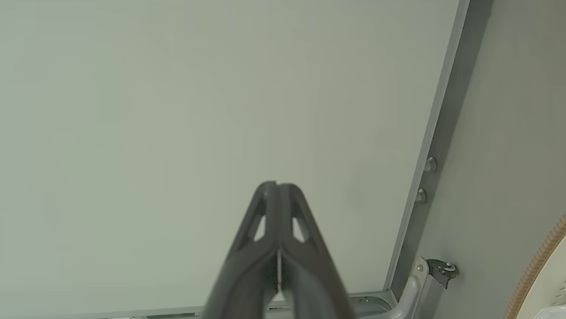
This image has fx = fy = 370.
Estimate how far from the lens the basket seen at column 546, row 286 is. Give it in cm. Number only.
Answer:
44.5
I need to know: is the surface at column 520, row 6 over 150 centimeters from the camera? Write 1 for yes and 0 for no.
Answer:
0
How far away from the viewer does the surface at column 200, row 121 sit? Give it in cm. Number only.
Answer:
71.8
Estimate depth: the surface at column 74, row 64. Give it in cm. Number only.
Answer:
62.9
